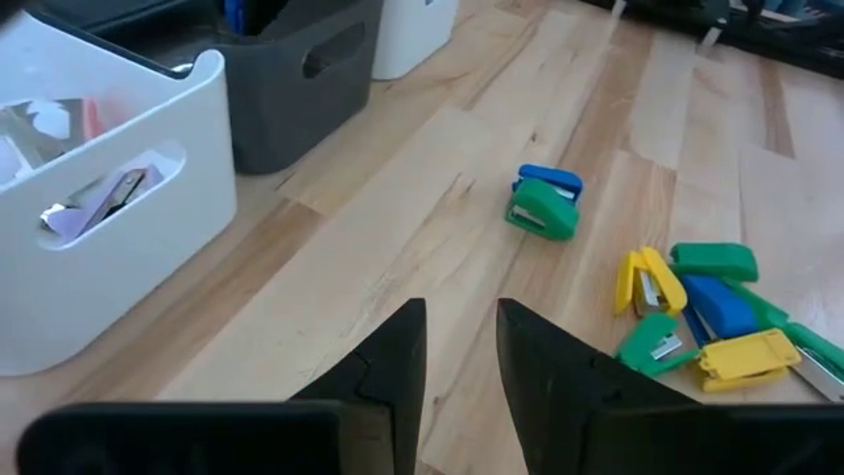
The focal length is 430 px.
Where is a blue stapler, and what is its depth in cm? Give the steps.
Pixel: (722, 308)
Endpoints: (691, 274), (745, 334)
Apparent size = √((745 − 691)² + (334 − 274)²) = 81 px
Physical size ≈ 3.7 cm
Depth = focal length × physical size ÷ apparent size = 430 × 3.7 ÷ 81 = 19.6 cm
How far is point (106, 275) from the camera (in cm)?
16.3
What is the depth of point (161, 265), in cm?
18.9
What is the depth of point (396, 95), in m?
0.32
